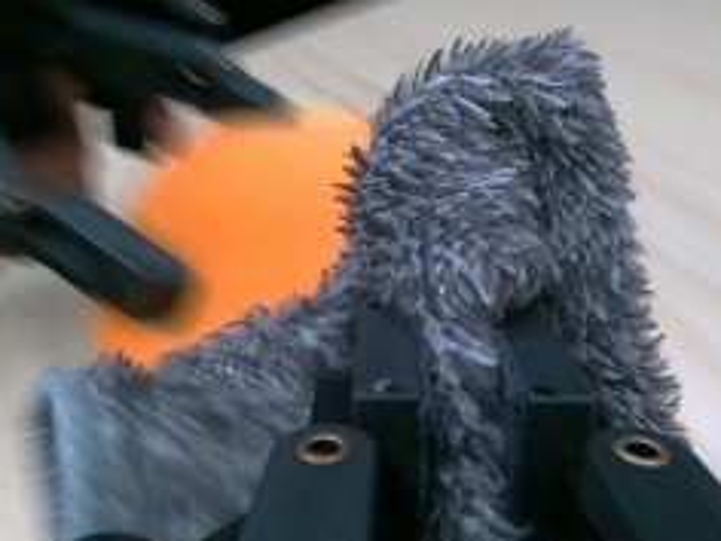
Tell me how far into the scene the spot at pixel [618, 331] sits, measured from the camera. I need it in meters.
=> 0.093
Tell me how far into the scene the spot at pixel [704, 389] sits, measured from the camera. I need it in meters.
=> 0.207
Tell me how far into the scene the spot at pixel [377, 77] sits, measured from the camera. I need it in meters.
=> 0.441
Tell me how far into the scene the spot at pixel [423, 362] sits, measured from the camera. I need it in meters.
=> 0.084
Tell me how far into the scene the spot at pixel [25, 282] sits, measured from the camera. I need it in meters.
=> 0.330
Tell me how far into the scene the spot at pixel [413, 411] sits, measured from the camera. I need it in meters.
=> 0.072
